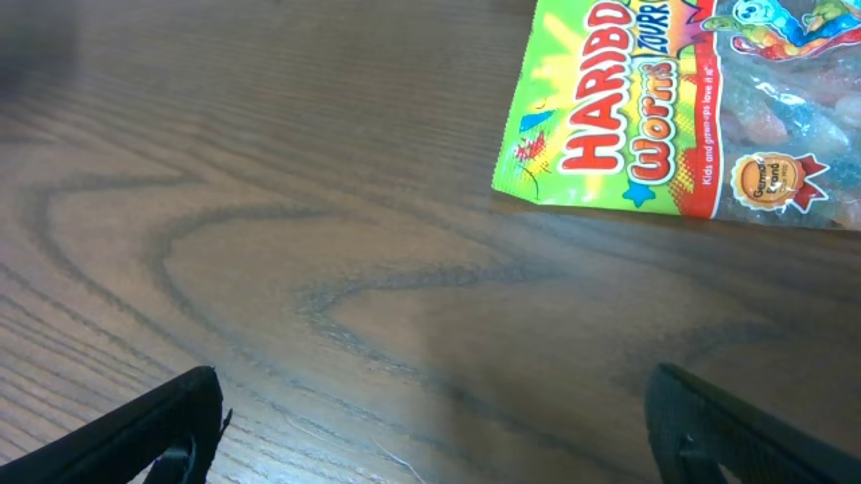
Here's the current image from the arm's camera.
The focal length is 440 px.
Relative to where the gripper currently aims, the Haribo bag @ 686,114 lies 110 mm to the right and 43 mm up.
For the fingertips to be even with the Haribo bag @ 686,114, the arm must advance 119 mm.
